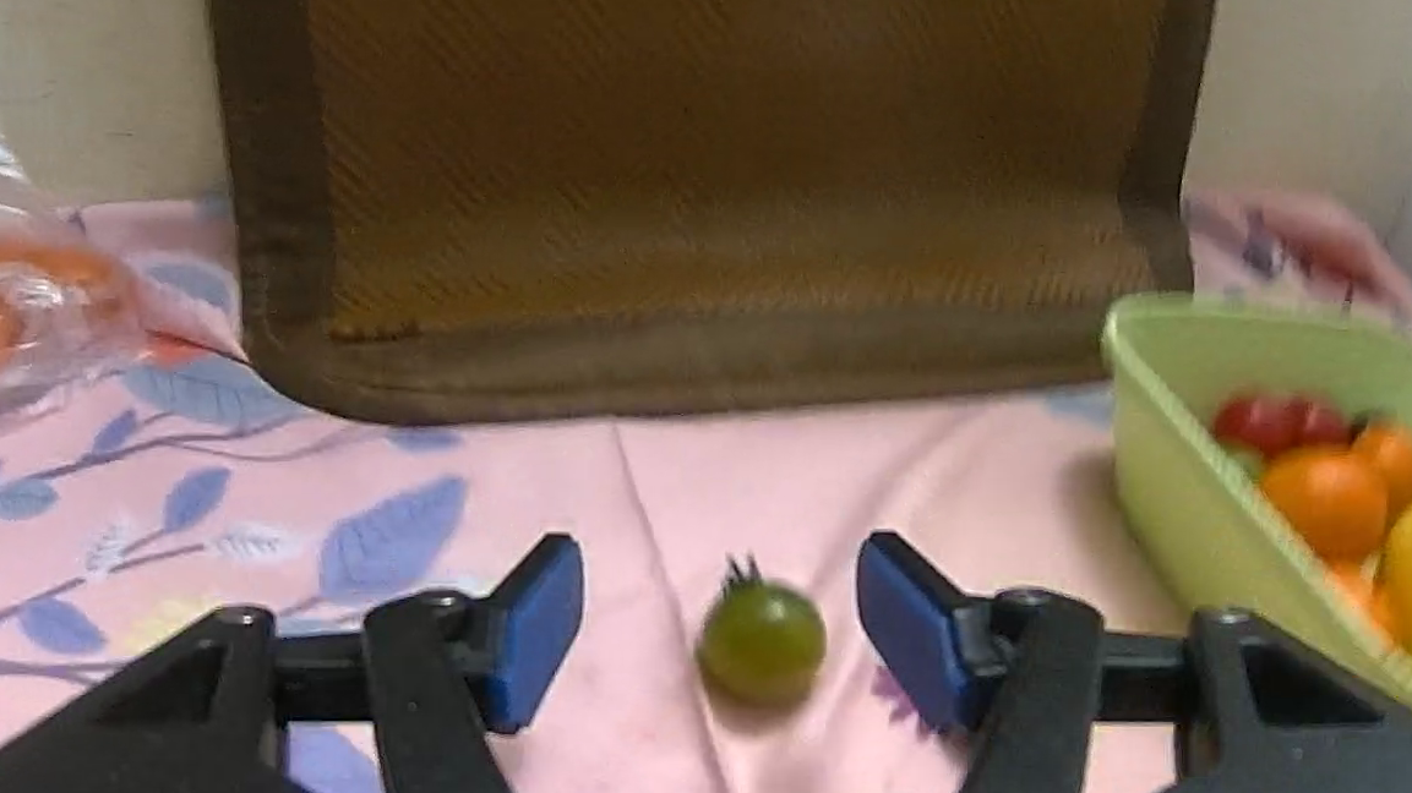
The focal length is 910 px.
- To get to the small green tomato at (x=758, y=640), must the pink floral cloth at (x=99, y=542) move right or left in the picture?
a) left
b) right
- b
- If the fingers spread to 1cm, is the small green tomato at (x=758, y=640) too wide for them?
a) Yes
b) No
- a
